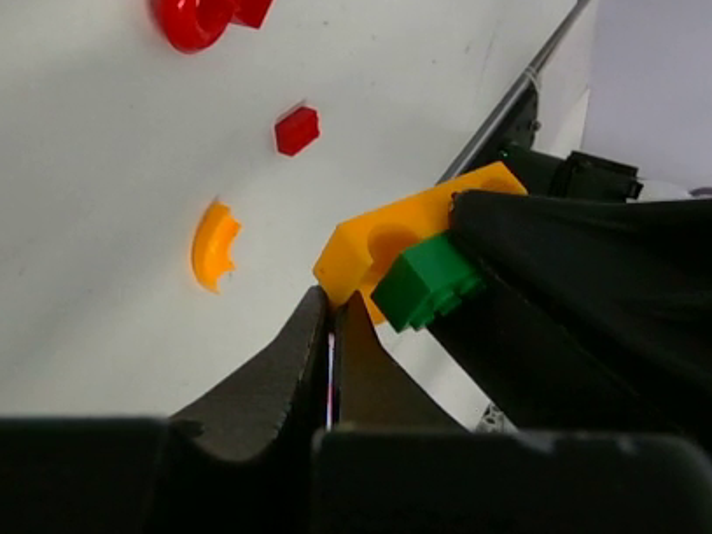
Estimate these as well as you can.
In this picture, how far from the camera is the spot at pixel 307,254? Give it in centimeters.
40.8

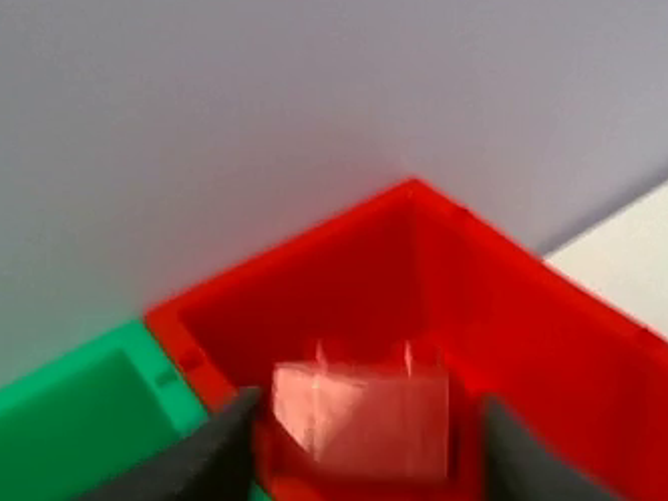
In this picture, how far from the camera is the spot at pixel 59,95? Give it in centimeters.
23.7

